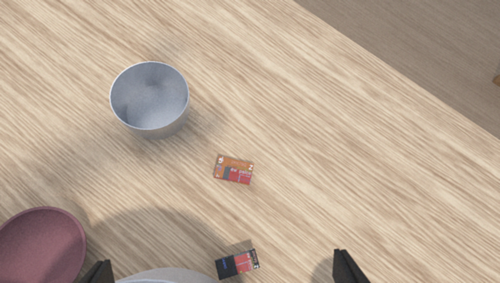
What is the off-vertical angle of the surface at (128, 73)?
2°
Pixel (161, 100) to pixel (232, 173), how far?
0.165 metres
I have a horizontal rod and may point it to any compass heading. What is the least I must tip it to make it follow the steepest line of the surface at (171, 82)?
81°
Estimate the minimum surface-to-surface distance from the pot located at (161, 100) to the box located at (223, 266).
0.187 metres
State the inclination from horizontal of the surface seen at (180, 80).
86°
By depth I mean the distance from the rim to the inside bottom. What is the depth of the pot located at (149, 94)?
0.056 metres
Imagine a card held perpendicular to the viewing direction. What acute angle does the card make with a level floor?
20°
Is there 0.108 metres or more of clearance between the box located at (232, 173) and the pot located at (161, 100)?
no
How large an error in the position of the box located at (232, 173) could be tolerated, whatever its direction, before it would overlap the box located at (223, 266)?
0.088 metres
